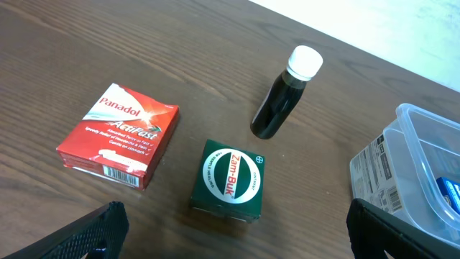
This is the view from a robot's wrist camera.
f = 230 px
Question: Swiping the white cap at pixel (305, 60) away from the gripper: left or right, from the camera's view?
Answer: Right

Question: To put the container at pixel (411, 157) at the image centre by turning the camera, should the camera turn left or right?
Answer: Right

